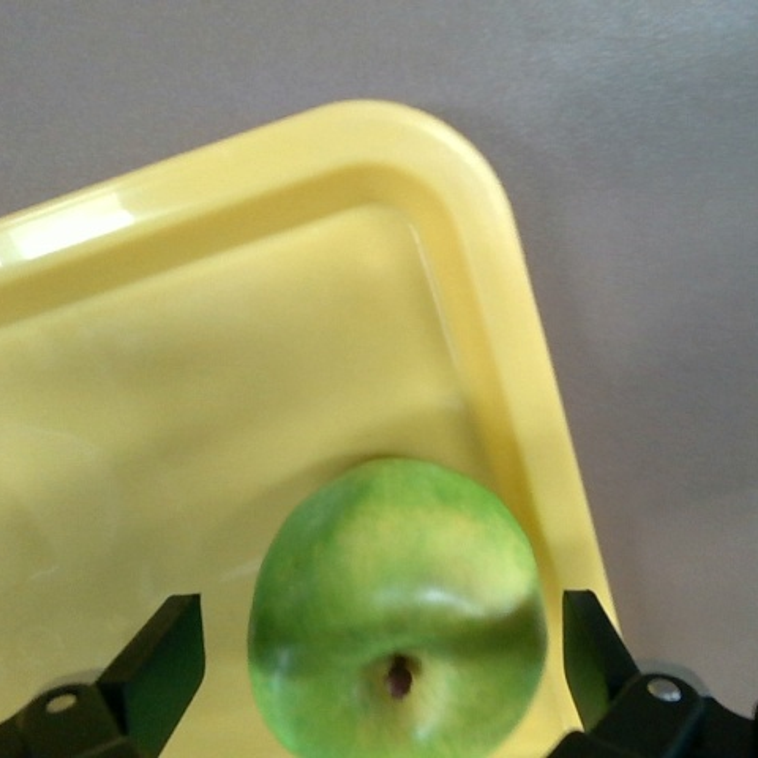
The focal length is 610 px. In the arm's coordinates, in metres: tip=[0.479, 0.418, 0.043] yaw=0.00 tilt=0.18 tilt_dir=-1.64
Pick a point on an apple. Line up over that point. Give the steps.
Apple: at (397, 608)
Spot straight below the gripper: (383, 603)
Gap right in the picture: about 0.005 m
Gap up in the picture: about 0.017 m
Picture right, in the arm's axes = (cos(yaw), sin(yaw)) = (cos(0.00), sin(0.00)) = (1.000, 0.000)
Picture up, in the arm's axes = (-sin(yaw), cos(yaw)) = (0.000, 1.000)
Move = gap right * picture right + gap up * picture up = 0.005 * (1.000, 0.000) + 0.017 * (0.000, 1.000) = (0.005, 0.017) m
Target = tip + move = (0.479, 0.418) + (0.005, 0.017) = (0.484, 0.435) m
Distance to move = sqrt(0.005^2 + 0.017^2) = 0.018 m
Lined up already (within 0.02 m)? 0.018 < 0.02, so yes
